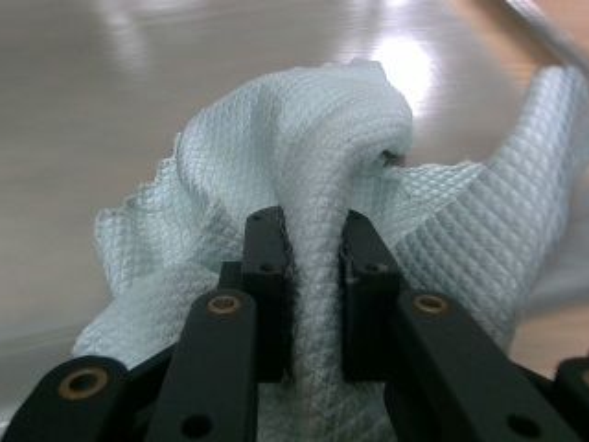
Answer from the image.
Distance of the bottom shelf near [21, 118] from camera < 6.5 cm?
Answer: no
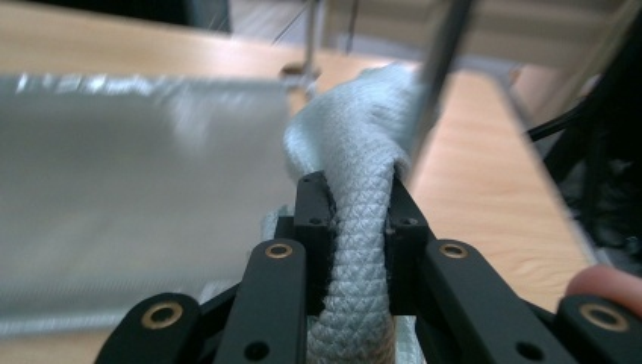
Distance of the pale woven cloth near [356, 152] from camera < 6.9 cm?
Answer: no
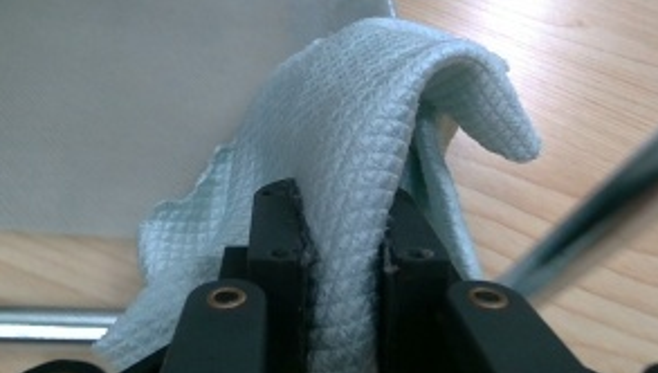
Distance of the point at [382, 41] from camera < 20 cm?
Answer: yes
